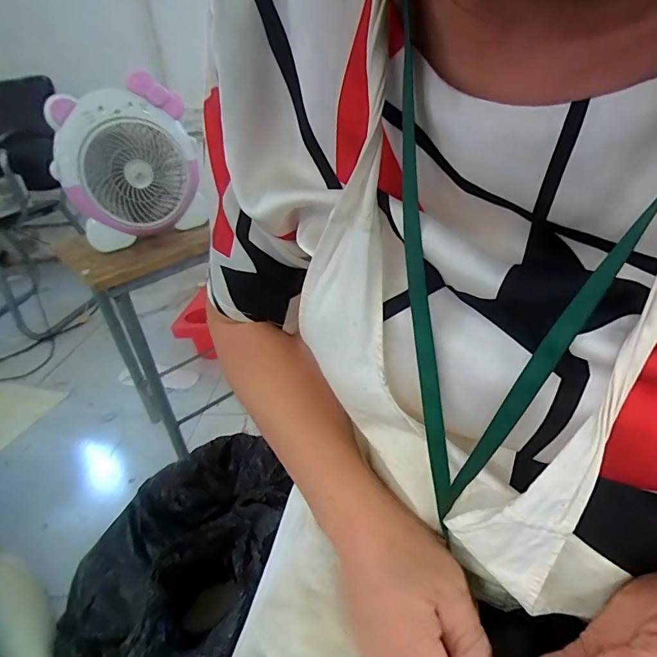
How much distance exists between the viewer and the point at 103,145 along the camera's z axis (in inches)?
32.69

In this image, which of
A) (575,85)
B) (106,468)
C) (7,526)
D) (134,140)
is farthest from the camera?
(106,468)

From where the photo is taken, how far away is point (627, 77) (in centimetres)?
14.7

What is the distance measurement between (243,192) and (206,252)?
2.226 ft

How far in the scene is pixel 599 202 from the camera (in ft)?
0.532

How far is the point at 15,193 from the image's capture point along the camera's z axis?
60.20 inches

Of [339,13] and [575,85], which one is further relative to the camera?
[339,13]

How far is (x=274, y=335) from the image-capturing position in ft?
1.153

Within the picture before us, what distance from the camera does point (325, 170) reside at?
0.229 metres

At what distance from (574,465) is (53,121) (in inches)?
35.27

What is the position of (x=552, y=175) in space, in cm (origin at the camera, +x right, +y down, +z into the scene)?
(8.0, -5.5, 16.0)

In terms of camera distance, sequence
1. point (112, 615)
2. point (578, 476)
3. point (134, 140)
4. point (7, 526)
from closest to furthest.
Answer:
point (578, 476) → point (112, 615) → point (134, 140) → point (7, 526)

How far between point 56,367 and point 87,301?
51.7 cm

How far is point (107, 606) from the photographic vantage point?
0.624 metres

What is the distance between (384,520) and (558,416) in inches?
4.94

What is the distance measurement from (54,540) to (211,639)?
1135 millimetres

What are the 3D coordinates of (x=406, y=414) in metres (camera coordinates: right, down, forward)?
(0.040, 0.045, 0.232)

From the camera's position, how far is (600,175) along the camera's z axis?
155mm

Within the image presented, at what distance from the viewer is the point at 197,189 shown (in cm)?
91.5

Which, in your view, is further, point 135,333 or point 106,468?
point 106,468

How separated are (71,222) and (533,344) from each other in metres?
2.142

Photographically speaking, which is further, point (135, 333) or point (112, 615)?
point (135, 333)

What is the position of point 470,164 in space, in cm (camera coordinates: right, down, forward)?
(5.6, -6.5, 17.7)
